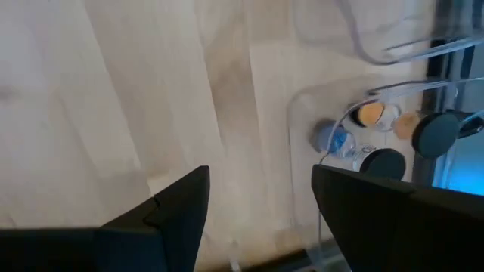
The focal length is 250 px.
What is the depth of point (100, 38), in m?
0.223
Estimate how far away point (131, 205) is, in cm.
28.8
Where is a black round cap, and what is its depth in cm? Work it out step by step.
Position in the image: (435, 132)
Edge pixels: (421, 155), (449, 114)
Apparent size = √((449 - 421)² + (155 - 114)²) = 50 px
Physical size ≈ 4.5 cm
Depth = focal length · physical size / apparent size = 250 · 4.5 / 50 = 22.5 cm
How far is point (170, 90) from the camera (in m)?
0.255
